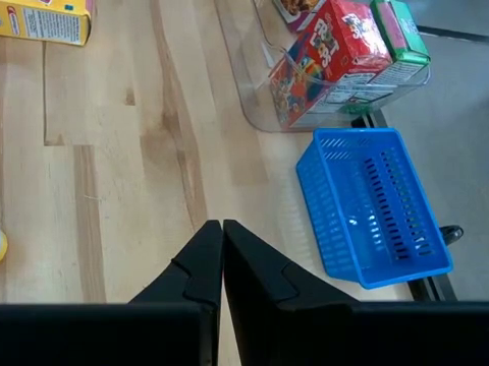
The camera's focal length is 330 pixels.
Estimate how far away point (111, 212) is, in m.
0.296
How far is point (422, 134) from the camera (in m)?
1.528
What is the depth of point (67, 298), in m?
0.262
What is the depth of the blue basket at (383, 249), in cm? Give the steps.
Real span ≈ 11.6 cm
Edge pixels: (312, 221), (422, 189)
Span in the image = √((422 - 312)² + (221 - 189)²) = 115 px
Distance from the camera = focal length × real span / span in the image = 330 × 11.6 / 115 = 33.3 cm
